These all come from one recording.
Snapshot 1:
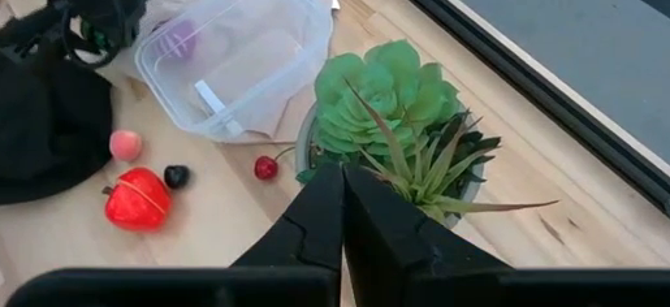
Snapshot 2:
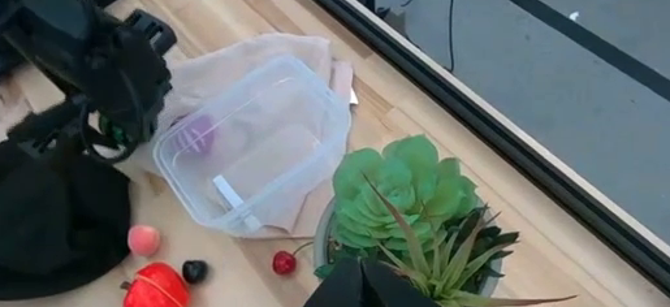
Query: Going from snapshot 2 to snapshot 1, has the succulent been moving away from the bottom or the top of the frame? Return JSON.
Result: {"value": "the bottom"}
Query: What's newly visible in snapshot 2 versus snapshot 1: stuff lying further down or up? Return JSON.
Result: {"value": "up"}
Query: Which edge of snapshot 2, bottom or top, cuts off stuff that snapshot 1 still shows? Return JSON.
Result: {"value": "bottom"}
